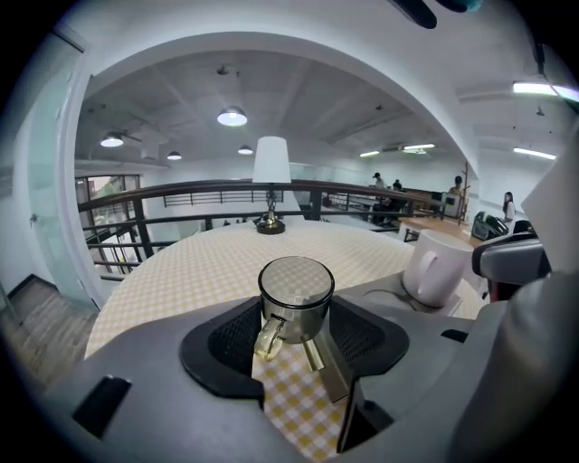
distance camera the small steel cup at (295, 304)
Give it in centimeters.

7.6

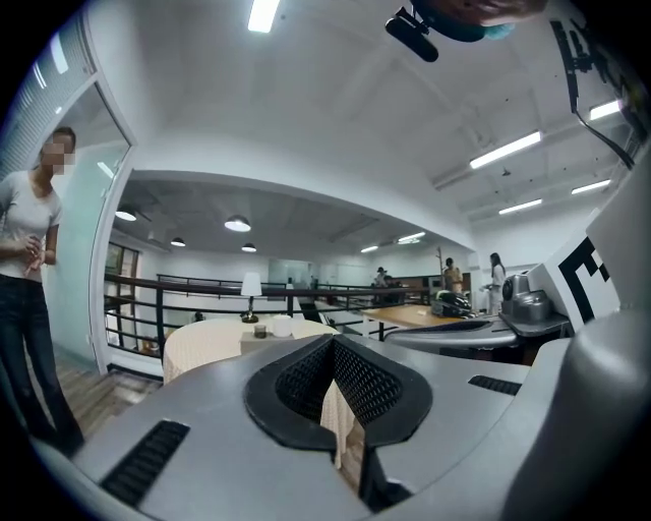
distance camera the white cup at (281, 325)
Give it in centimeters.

64.6

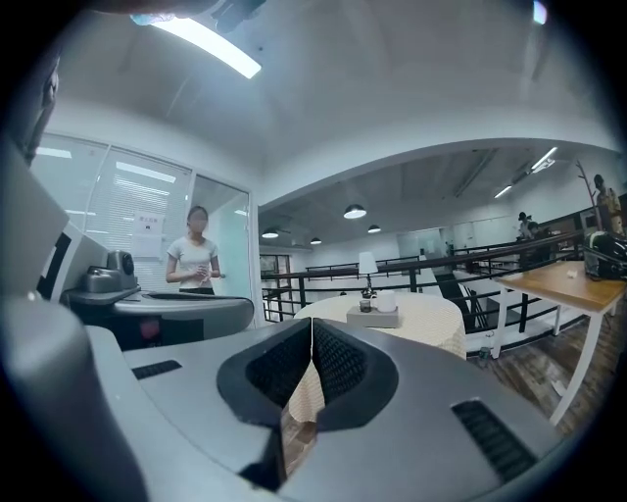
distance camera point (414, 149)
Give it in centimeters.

120.5

